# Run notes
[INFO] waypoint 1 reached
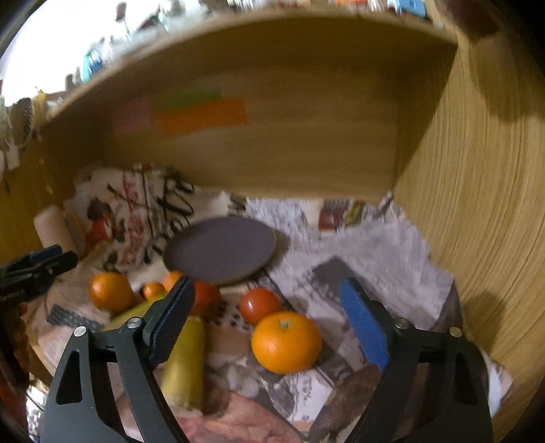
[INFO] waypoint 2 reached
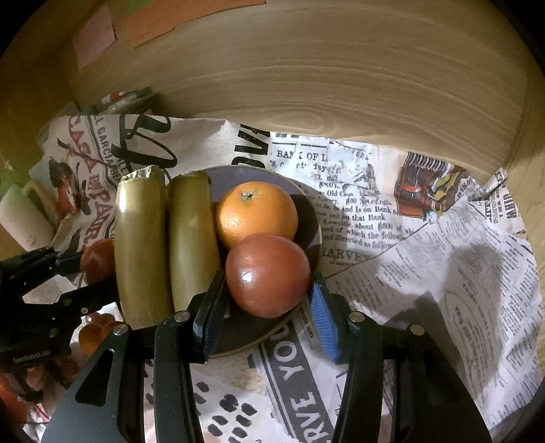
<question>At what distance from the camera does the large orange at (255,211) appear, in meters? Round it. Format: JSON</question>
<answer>{"estimate_m": 0.14}</answer>
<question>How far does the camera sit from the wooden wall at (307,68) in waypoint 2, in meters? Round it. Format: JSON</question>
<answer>{"estimate_m": 0.17}</answer>
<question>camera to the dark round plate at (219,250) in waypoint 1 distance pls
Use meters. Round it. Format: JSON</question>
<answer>{"estimate_m": 0.35}</answer>
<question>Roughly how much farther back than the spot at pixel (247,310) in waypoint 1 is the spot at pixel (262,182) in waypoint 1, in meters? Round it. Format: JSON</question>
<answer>{"estimate_m": 0.24}</answer>
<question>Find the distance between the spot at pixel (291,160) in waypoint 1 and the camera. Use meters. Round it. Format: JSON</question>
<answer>{"estimate_m": 0.42}</answer>
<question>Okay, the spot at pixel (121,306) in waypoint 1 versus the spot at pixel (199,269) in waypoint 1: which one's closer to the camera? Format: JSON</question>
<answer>{"estimate": "spot at pixel (121,306) in waypoint 1"}</answer>
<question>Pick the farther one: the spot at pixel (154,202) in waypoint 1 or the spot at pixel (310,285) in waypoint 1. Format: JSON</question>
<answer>{"estimate": "spot at pixel (154,202) in waypoint 1"}</answer>
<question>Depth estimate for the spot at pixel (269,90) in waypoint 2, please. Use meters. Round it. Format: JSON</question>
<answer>{"estimate_m": 0.20}</answer>
